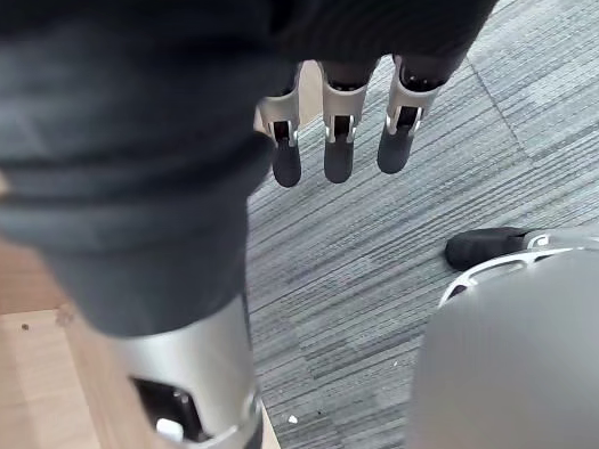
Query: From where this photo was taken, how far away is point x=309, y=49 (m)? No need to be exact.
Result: 0.07 m from the camera.
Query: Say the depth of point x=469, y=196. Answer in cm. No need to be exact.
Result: It's about 56 cm away.
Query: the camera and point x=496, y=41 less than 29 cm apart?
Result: no
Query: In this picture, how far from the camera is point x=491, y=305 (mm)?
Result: 149 mm or so.
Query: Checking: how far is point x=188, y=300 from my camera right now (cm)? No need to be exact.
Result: About 6 cm from the camera.
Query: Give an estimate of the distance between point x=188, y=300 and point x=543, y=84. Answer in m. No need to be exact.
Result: ~0.65 m
